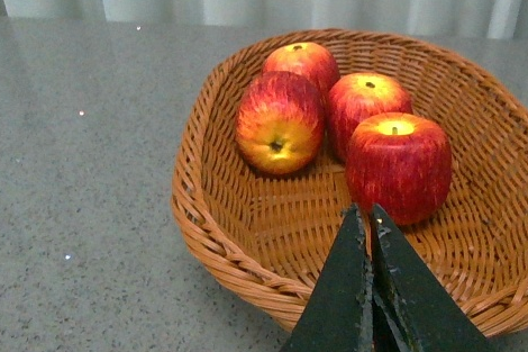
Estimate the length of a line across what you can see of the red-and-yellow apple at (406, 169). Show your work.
Actual size ≈ 6.4 cm
Edge pixels: (347, 159), (450, 177)
Size in pixels = sqrt((450 - 347)^2 + (177 - 159)^2) = 105 px
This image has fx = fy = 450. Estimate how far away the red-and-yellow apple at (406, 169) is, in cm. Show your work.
Depth = focal length * actual size / size in pixels = 450 * 6.4 / 105 = 27.4 cm
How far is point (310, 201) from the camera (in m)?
0.314
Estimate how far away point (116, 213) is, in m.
0.307
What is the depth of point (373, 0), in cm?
66.8
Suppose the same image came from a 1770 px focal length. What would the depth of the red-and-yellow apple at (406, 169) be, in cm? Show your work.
Depth = focal length * actual size / size in pixels = 1770 * 6.4 / 105 = 107.9 cm
